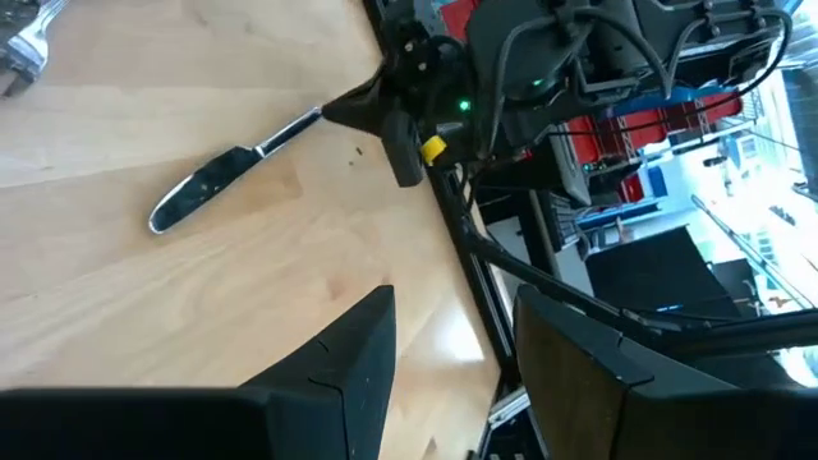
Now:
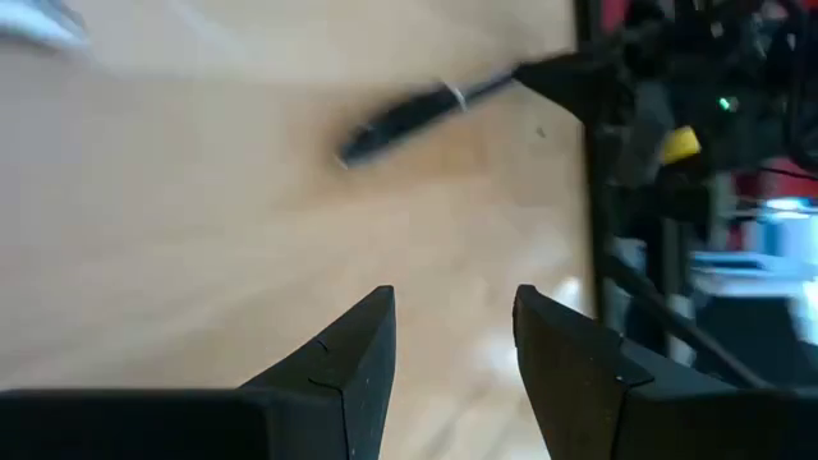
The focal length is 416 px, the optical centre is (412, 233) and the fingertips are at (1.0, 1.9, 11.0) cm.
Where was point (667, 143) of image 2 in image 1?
[421, 152]
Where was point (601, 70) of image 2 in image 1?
[371, 102]
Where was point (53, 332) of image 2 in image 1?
out of view
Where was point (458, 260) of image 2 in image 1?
[288, 269]
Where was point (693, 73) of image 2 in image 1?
[426, 92]
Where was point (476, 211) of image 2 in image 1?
[300, 228]
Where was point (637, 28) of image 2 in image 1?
[392, 63]
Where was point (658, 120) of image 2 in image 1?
[399, 141]
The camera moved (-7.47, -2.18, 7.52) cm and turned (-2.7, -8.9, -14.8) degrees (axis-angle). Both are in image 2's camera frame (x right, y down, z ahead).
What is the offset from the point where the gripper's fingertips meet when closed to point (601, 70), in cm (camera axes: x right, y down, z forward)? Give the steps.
Match in image 1: (371, 102)
Lens distortion: small
Without the rotation = (371, 102) rotated by (2.7, 8.9, 14.8) degrees = (473, 82)
Parallax in x = 473 - 601 = -128 px
Pixels from centre = 473 - 412 = 61 px
Depth = (focal length · move right - pixels from centre · move ahead) / parallax = (416 · (-7.47) - 61 · 7.52) / (-128) = (-3107.52 - 458.72) / (-128) = -3566.24 / (-128) = 27.9 cm
Right of the camera ≈ 12.8 cm
Down from the camera ≈ -11.1 cm
Offset = (right, down, depth) - fingertips = (12.8, -11.1, 27.9) - (1.0, 1.9, 11.0) = (11.8, -13.0, 16.9) cm
Between the fingers? no
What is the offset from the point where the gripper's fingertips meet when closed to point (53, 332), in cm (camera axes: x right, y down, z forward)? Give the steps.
Match in image 1: out of view, so can't triangulate
Depth by eye ≈ 9.6 cm
Right of the camera = (x - centre x) · depth / focal length = (53 - 412) · 9.6 / 416 = -8.3 cm
Down from the camera = (y - centre y) · depth / focal length = (332 - 233) · 9.6 / 416 = 2.3 cm
Offset = (right, down, depth) - fingertips = (-8.3, 2.3, 9.6) - (1.0, 1.9, 11.0) = (-9.3, 0.4, -1.4) cm
Between the fingers? no
